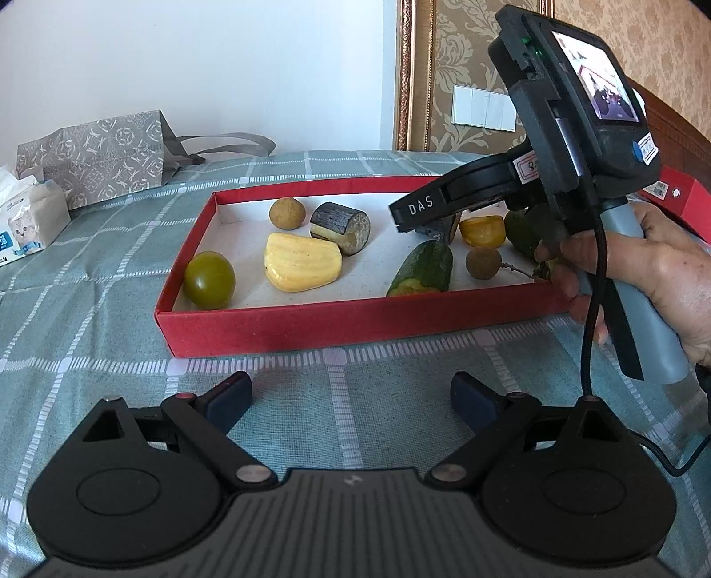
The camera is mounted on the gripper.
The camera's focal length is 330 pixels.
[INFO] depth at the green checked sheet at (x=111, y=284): 8.8 in
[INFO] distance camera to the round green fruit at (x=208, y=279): 7.4 in
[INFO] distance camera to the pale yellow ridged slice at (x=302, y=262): 8.3 in
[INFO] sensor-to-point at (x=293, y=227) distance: 11.2 in
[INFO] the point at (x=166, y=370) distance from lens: 6.4 in
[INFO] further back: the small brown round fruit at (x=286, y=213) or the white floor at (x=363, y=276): the small brown round fruit
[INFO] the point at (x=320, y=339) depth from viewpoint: 6.8 in
